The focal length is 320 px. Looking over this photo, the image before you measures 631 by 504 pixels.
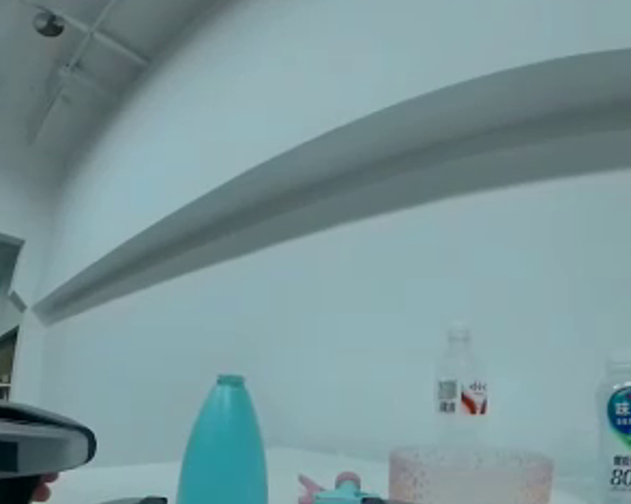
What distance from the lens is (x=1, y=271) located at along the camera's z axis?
3243 mm

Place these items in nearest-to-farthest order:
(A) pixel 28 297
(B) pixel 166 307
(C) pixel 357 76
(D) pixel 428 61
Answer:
(D) pixel 428 61, (C) pixel 357 76, (B) pixel 166 307, (A) pixel 28 297

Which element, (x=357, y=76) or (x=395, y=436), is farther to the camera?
(x=357, y=76)

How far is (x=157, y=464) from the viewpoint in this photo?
14.96 inches

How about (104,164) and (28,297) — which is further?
(28,297)

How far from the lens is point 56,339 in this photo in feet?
6.414

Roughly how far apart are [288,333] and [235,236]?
44.5 cm

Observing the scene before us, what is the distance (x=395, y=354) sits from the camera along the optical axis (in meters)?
0.677

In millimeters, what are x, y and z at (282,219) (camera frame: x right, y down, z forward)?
(-102, -102, 1030)

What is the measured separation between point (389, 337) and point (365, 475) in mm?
321

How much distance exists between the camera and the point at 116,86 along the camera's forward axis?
7.761 ft

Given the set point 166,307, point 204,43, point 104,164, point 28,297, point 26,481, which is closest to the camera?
point 26,481

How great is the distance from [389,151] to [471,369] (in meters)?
0.620

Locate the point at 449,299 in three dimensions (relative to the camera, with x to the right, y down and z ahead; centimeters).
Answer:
(28.3, 8.9, 66.8)

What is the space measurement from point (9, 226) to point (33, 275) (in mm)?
541

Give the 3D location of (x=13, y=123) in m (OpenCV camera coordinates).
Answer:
(-2.886, -1.517, 2.477)

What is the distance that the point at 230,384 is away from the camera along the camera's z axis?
257mm

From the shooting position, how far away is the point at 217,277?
110.1 cm

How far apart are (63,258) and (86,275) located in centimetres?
54.4

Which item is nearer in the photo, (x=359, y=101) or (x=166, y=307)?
(x=359, y=101)

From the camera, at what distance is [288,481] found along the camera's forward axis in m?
0.377

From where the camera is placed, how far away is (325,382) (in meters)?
0.736

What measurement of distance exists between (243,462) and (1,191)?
365.1 centimetres
